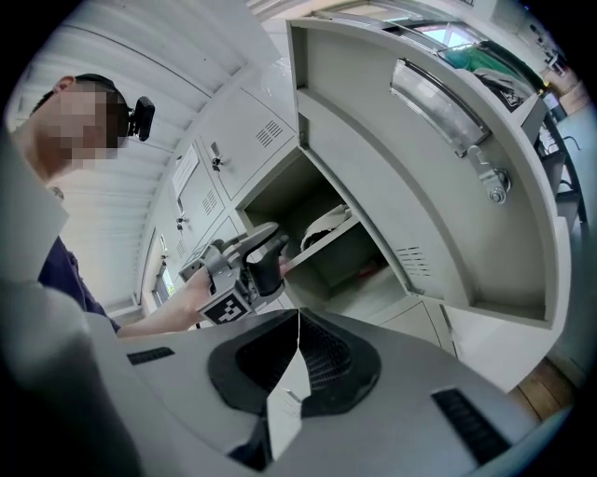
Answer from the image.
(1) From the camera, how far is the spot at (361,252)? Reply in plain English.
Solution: About 62.9 centimetres from the camera.
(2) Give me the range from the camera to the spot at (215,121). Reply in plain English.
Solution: 41.2 centimetres.
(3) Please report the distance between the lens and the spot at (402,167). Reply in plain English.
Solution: Depth: 12.9 centimetres.
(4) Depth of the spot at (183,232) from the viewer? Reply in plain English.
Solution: Approximately 49.6 centimetres.
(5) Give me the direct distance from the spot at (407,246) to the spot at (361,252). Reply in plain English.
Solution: Estimated: 44.7 centimetres.
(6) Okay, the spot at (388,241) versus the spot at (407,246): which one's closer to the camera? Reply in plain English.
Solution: The spot at (407,246), I think.
